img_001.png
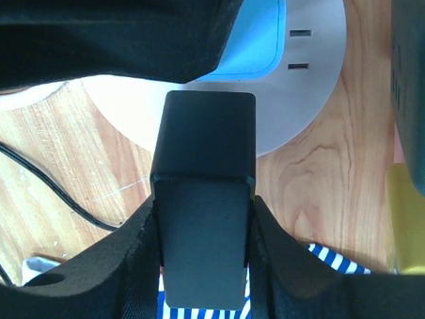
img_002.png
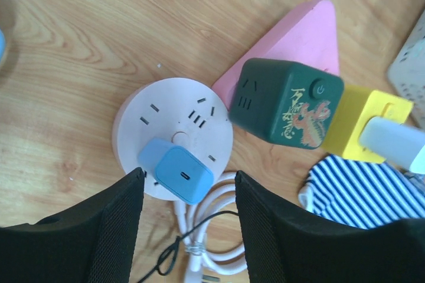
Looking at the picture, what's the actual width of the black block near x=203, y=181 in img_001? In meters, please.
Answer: 0.028 m.
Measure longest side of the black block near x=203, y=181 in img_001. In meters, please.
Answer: 0.077 m.
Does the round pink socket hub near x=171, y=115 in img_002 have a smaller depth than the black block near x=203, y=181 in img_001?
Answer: No.
